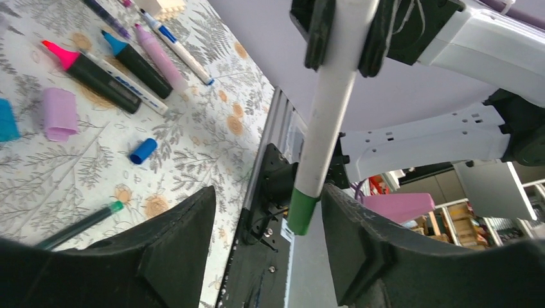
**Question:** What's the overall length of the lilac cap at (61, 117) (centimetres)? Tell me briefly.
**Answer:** around 4.6 cm

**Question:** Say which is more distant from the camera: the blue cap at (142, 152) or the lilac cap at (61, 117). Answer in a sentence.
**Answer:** The blue cap is more distant.

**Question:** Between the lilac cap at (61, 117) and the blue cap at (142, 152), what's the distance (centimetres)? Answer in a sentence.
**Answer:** They're about 7.8 cm apart.

